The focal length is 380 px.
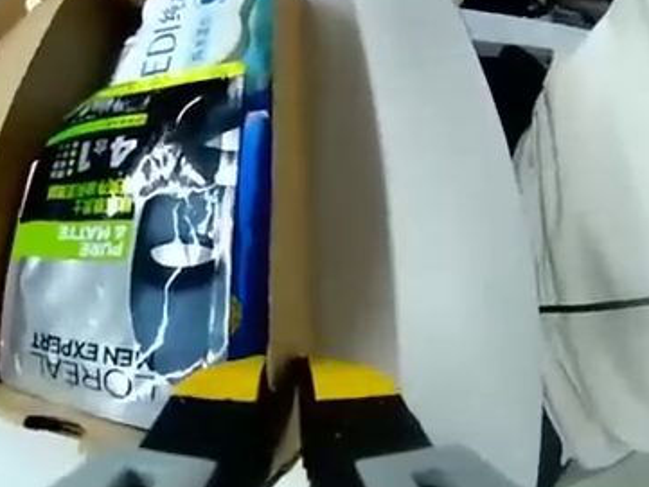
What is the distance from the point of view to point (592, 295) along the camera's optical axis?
171 mm

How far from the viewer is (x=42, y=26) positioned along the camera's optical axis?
0.165 metres

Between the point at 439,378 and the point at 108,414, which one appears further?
the point at 439,378

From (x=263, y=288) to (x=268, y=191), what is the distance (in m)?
0.039

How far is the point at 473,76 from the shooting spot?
215 millimetres

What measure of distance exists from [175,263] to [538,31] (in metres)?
0.412

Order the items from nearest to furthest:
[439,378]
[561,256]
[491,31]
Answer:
[439,378] < [561,256] < [491,31]

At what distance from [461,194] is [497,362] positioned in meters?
0.089

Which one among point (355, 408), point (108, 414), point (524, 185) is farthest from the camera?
point (524, 185)

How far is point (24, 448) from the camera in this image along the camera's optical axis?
18.0 centimetres

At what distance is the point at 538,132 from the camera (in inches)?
9.42

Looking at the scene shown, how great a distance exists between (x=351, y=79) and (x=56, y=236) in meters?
0.193

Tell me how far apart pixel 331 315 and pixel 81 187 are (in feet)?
0.443

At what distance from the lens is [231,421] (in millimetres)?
77

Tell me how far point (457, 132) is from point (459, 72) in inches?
1.84

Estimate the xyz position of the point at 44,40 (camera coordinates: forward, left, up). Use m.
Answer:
(0.158, 0.168, 0.120)

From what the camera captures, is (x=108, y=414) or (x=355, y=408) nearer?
(x=355, y=408)

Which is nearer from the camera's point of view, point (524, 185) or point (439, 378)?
point (439, 378)

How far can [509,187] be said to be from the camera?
0.192 metres

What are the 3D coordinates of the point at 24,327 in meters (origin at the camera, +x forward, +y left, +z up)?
(0.131, 0.134, -0.044)

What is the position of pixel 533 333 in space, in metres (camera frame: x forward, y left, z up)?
(0.169, -0.107, -0.048)

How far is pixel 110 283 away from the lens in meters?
0.134

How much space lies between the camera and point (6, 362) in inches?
5.01
